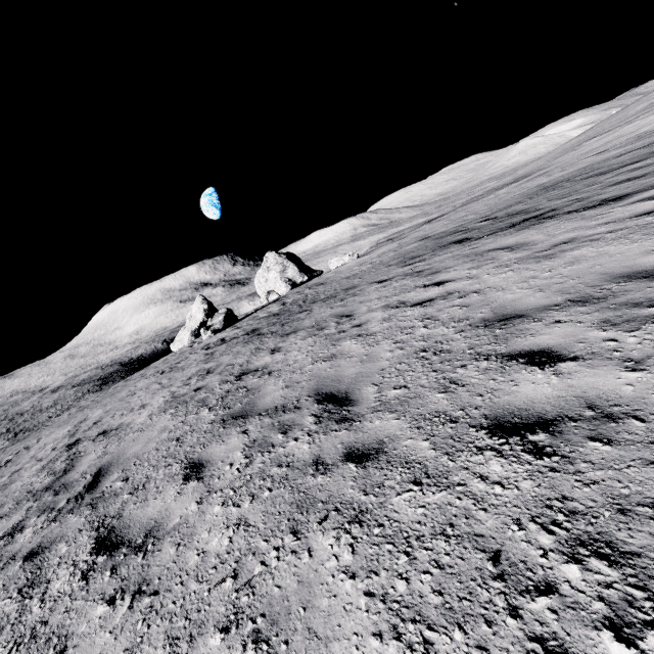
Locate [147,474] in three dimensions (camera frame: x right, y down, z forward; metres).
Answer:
(-2.49, 2.05, 4.54)

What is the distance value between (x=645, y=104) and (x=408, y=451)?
37061mm

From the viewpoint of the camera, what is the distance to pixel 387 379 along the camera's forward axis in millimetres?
4195

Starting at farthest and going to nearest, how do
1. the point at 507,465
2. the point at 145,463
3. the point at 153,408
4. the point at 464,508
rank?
the point at 153,408, the point at 145,463, the point at 507,465, the point at 464,508

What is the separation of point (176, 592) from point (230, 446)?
1.88 m

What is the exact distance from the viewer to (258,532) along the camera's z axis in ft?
8.77

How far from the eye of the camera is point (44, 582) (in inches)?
127

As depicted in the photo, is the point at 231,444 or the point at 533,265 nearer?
the point at 231,444

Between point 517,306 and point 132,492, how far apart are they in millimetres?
5703

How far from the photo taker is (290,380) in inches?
223

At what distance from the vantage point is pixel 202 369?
32.6 ft

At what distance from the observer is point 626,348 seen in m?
2.83

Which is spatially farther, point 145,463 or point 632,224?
point 632,224

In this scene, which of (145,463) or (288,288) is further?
(288,288)

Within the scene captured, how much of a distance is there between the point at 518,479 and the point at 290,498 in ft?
5.95

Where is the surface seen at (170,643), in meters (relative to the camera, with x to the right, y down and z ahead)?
(-1.02, 2.06, 2.12)

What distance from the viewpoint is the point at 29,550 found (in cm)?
397

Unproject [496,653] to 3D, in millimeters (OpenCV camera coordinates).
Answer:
(750, 1448, 1450)

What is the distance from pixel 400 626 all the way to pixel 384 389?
245 cm

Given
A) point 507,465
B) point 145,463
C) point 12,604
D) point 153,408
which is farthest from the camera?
point 153,408

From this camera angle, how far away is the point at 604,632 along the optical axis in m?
1.37

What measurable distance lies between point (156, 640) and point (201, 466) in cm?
200

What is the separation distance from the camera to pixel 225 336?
1680 centimetres
